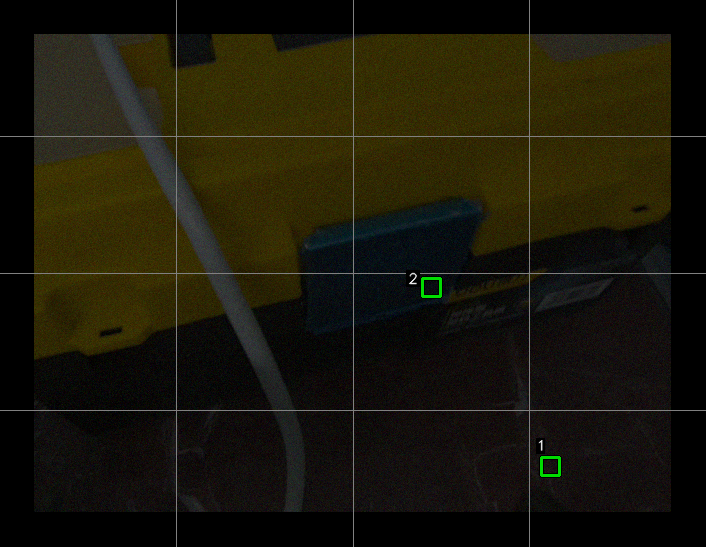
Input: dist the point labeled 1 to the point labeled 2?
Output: 146 millimeters
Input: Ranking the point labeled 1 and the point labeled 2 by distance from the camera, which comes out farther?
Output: the point labeled 1
